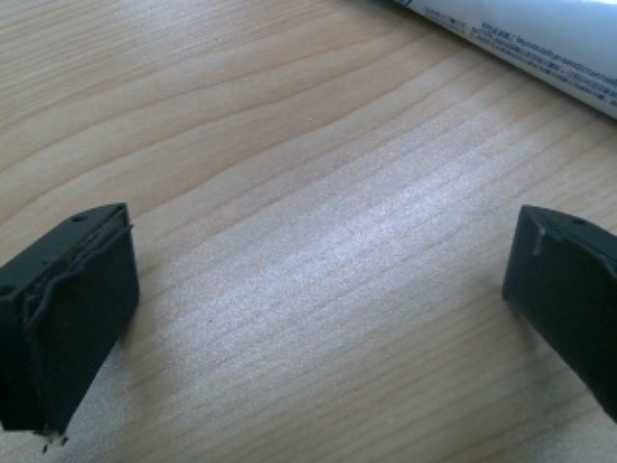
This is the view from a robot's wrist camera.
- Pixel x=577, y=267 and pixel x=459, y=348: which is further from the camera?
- That would be pixel x=459, y=348.
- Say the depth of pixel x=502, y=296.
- It's about 10.5cm away.
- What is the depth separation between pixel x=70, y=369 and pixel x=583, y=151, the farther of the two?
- It's 5.8cm deeper.
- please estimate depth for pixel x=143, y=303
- Looks like 9.9cm.
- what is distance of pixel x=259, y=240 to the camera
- It's roughly 10.7cm from the lens.
